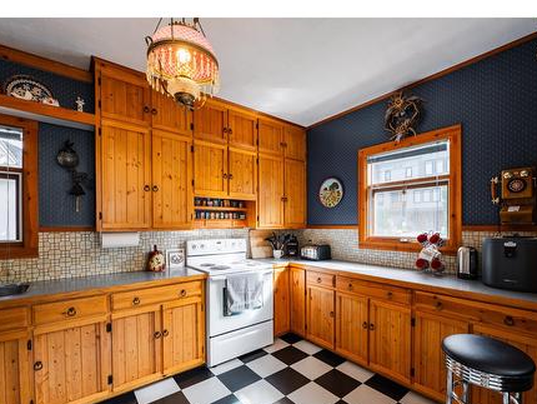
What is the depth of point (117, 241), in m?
2.303
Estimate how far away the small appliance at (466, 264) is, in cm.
203.5
